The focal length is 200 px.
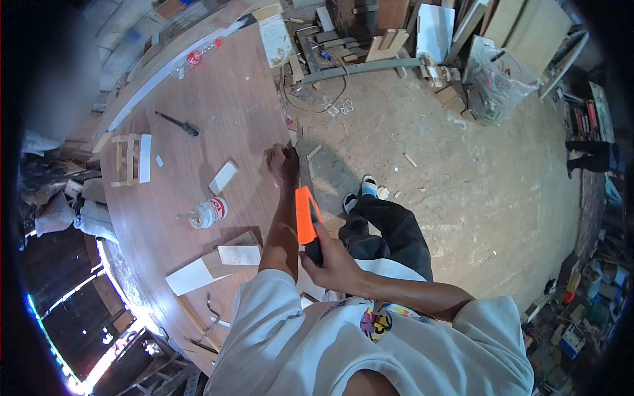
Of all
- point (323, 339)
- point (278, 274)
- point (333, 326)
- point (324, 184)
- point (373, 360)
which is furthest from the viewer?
point (324, 184)

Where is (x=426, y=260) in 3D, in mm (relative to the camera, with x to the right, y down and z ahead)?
(320, 181, 590)

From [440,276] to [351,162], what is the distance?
1236 millimetres

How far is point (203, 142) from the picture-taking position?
0.579m

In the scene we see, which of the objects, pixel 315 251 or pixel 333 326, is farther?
pixel 315 251

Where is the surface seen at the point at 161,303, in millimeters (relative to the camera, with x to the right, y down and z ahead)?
(-936, 554, 749)

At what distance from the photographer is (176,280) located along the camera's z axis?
682 mm

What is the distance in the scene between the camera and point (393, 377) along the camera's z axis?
0.512ft

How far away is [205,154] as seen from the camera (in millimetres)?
587

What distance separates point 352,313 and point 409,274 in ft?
0.937

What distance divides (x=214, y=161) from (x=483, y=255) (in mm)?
2110

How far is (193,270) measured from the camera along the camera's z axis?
648mm

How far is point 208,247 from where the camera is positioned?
653 millimetres

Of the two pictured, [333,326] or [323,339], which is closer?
[323,339]

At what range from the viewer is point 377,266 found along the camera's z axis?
1.619ft

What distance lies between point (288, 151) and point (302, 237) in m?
0.336

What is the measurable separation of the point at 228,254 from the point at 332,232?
877mm

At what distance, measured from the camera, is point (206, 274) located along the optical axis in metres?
0.634

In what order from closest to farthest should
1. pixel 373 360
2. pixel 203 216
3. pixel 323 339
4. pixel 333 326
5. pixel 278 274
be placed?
pixel 373 360, pixel 323 339, pixel 333 326, pixel 278 274, pixel 203 216

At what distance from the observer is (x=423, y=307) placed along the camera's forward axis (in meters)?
0.309

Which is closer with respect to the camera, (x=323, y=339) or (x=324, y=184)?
(x=323, y=339)

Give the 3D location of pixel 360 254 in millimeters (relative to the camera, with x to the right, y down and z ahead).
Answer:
(84, 131, 519)

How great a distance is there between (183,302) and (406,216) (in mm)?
1111
